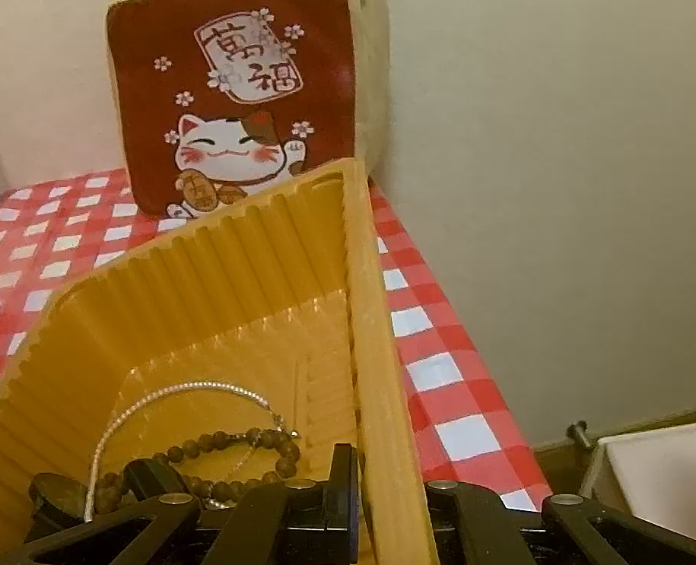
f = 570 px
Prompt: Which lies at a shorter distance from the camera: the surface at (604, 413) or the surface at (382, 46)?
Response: surface at (382, 46)

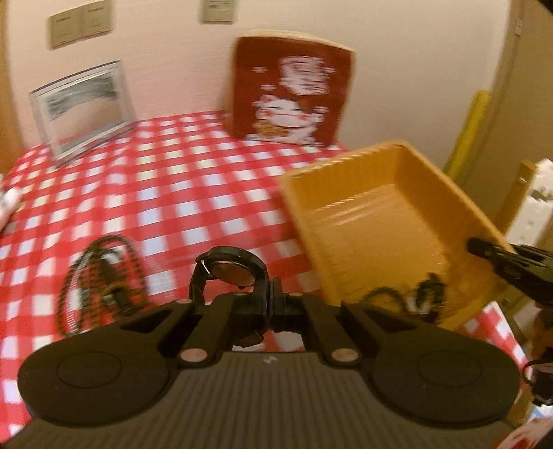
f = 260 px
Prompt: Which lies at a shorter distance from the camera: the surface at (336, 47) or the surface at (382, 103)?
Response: surface at (336, 47)

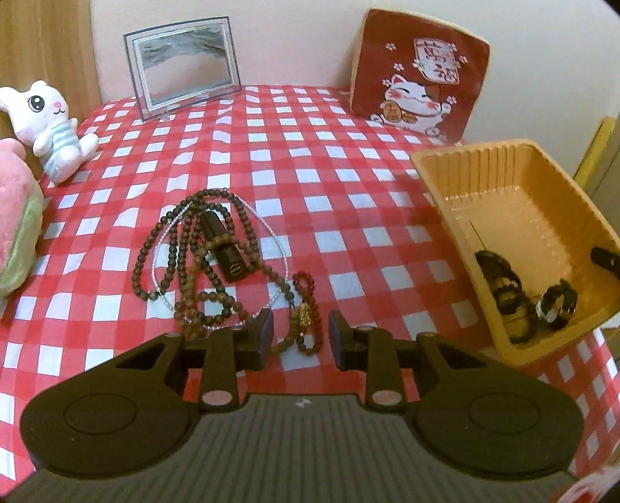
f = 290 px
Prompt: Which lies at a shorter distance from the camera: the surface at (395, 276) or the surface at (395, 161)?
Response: surface at (395, 276)

